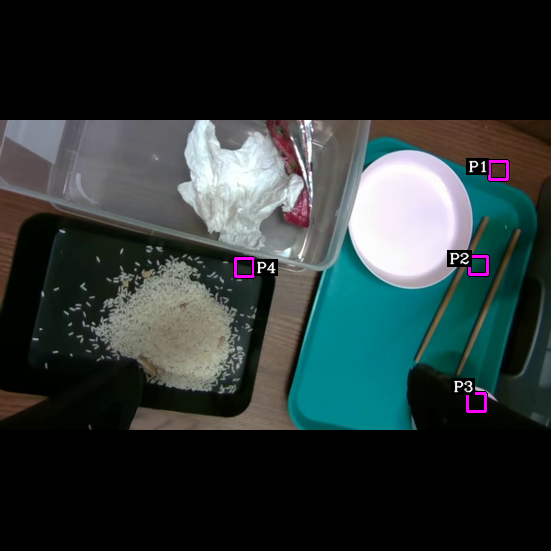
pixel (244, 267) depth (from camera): 35.8 cm
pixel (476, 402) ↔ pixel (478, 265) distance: 43.9 cm
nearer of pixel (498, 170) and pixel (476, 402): pixel (476, 402)
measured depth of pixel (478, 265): 41.9 cm
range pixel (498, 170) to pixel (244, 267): 41.8 cm
